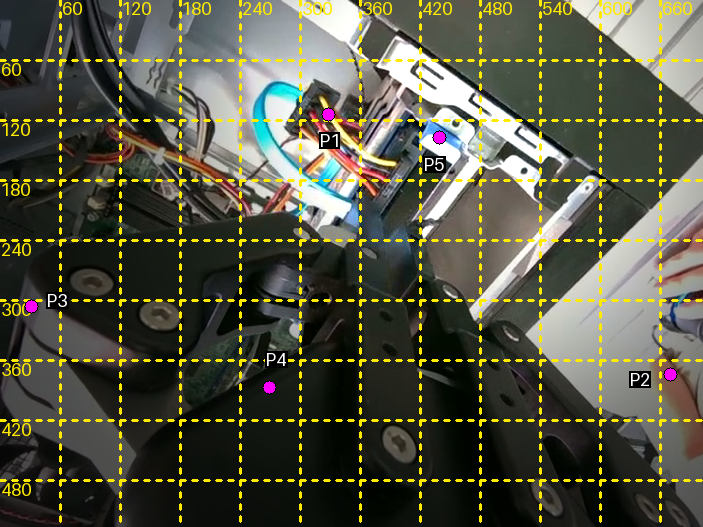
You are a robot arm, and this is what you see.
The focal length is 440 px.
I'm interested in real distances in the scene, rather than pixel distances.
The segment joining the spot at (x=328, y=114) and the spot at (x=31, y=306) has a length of 13.7cm.
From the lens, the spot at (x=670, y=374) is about 65.5cm away.
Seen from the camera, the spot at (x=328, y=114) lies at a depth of 17.8cm.
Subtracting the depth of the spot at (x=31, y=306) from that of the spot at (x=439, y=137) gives 10.5cm.
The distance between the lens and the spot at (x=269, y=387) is 7.1cm.
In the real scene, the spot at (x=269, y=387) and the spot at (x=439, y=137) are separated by 13.1cm, point to point.
